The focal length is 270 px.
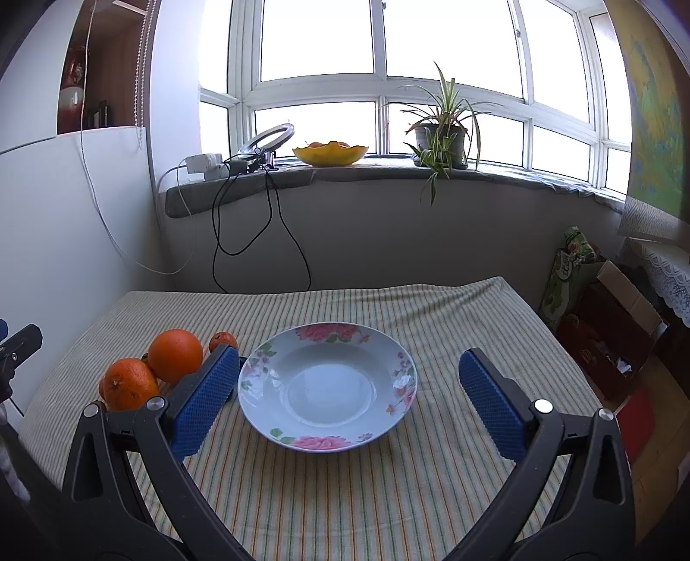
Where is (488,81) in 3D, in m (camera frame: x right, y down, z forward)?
(0.803, -1.084, 1.050)

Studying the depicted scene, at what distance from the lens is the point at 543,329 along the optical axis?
303 millimetres

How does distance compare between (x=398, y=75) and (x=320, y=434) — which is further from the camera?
(x=398, y=75)

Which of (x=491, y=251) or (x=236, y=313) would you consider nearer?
(x=236, y=313)

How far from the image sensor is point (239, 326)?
0.375m

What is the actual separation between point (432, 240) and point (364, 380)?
1.487 ft

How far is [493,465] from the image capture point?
0.533 feet

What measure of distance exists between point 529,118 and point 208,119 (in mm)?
1686

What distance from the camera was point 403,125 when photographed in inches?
46.79

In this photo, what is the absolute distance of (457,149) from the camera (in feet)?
1.786

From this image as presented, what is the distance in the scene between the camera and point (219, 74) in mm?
917

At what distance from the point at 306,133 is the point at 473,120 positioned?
0.941 metres

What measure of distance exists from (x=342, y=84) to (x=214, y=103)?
625mm

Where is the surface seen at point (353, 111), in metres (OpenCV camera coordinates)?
(0.035, -0.821, 1.176)

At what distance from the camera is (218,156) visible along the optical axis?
1.969ft

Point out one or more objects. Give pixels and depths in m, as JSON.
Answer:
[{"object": "flowered plate", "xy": [328, 384], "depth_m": 0.272}]

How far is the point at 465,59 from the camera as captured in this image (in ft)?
3.294

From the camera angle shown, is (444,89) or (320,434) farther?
(444,89)
